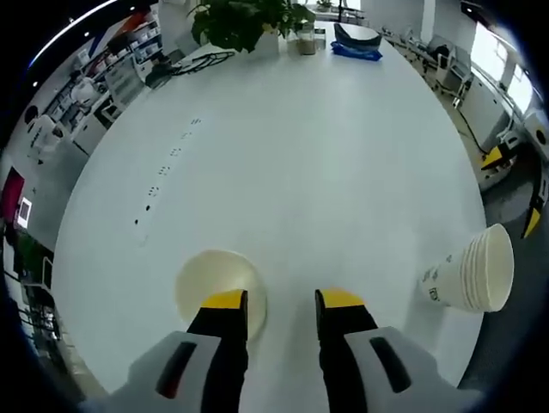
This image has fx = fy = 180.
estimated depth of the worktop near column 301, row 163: 24.2 centimeters
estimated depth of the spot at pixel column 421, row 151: 22.8 centimeters
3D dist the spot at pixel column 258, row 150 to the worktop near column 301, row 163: 7.0 centimeters
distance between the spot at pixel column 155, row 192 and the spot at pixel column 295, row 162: 23.5 centimeters
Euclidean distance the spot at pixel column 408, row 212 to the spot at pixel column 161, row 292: 34.6 centimeters
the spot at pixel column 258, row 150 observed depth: 26.3 centimeters
